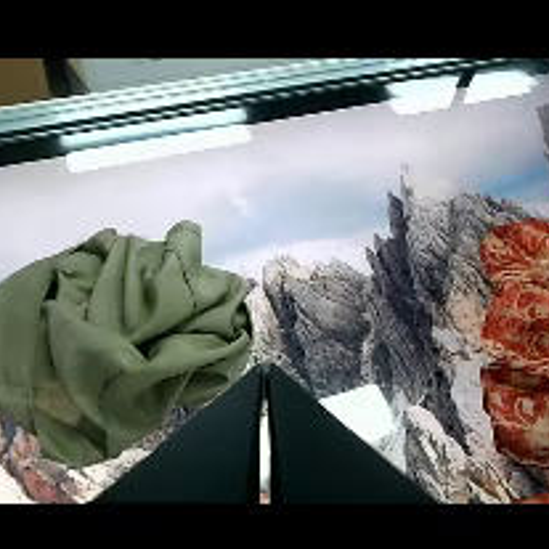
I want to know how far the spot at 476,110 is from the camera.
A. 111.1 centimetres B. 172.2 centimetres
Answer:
A.
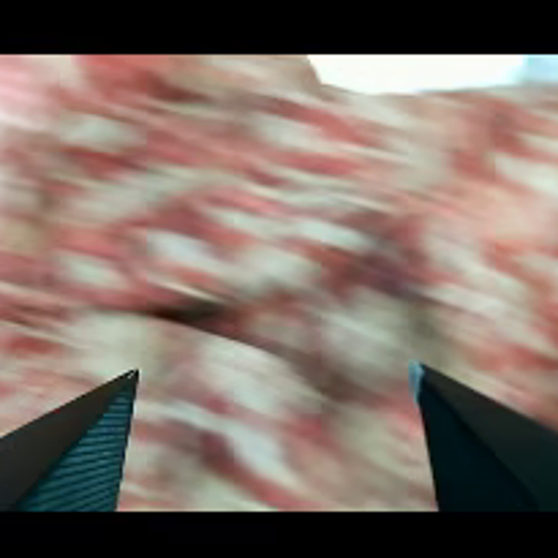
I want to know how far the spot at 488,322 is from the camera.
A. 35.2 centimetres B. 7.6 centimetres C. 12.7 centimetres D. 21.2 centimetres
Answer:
A.
